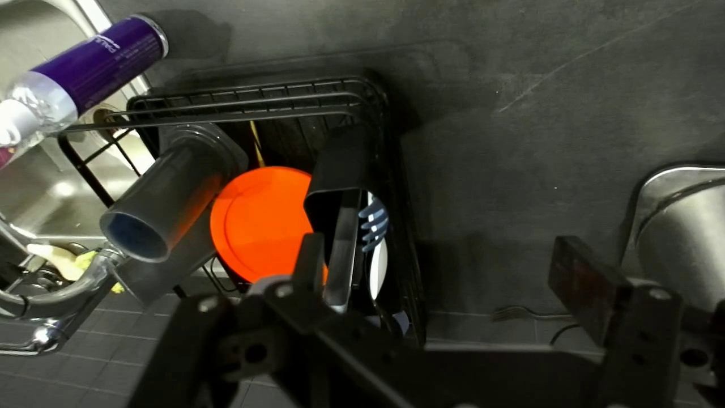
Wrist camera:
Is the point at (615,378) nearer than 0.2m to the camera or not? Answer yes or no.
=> yes
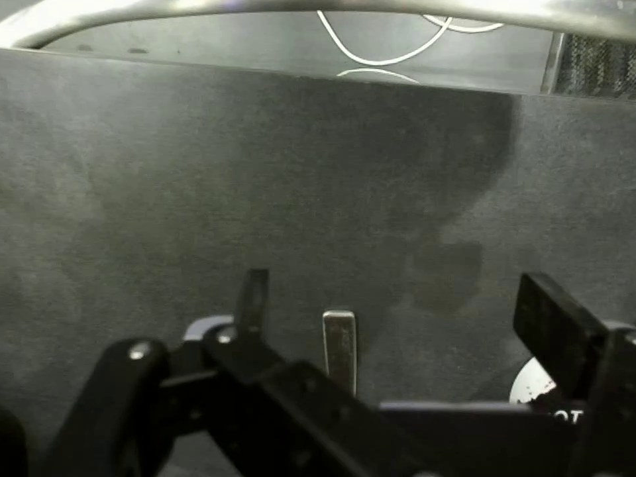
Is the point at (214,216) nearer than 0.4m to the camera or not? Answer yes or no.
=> yes
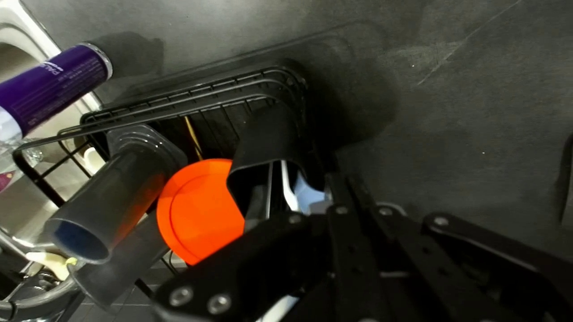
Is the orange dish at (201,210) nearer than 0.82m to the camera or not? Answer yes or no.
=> yes
